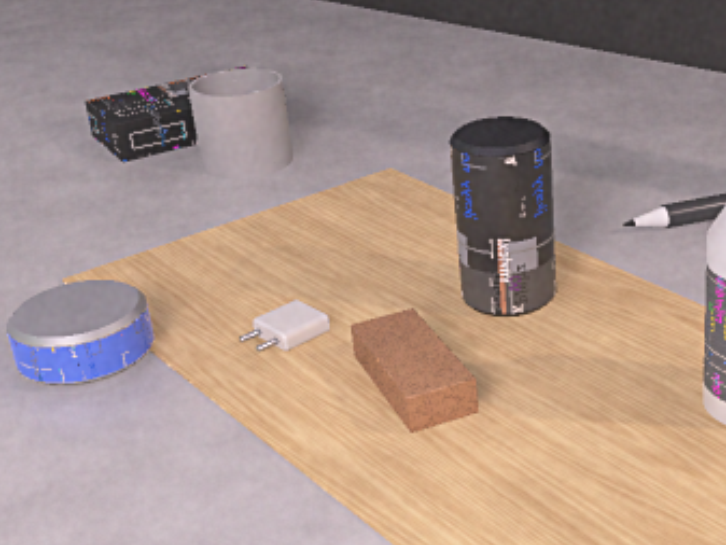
Which of the point at 147,132 and the charger at pixel 289,326 is the camera farther from?
The point at 147,132.
Which of the can at pixel 505,214 and the point at 119,154 is the camera farther from?
The point at 119,154.
Depth reading at the point at 479,425? Use mm.
696 millimeters.
